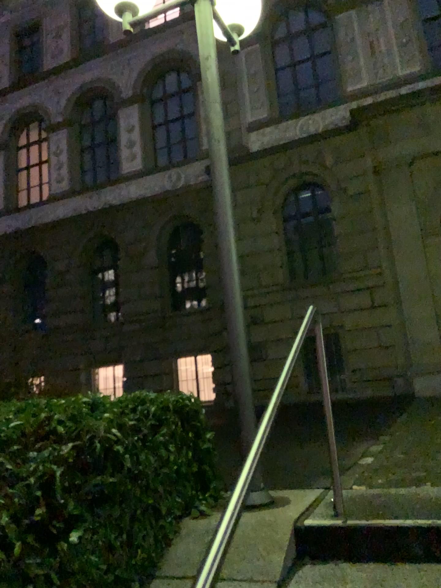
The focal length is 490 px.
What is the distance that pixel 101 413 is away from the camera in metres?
2.46

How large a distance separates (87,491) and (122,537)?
0.24 meters

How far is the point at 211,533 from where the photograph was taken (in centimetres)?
229

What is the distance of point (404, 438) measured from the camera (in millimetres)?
3836

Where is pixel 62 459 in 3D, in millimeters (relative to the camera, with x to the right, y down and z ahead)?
(-648, 706, 2029)

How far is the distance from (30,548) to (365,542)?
1349 mm

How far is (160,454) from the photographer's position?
2.42 m

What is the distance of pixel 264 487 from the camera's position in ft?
9.89

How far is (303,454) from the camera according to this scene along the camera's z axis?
382 cm

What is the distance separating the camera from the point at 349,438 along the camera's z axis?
4156 millimetres

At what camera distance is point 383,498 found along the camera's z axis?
2402 mm

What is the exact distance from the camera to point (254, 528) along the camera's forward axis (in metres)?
2.23

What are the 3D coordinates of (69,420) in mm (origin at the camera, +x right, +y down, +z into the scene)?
(-706, 621, 2311)

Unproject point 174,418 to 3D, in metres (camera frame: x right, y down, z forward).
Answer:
(-0.25, 0.72, 2.74)
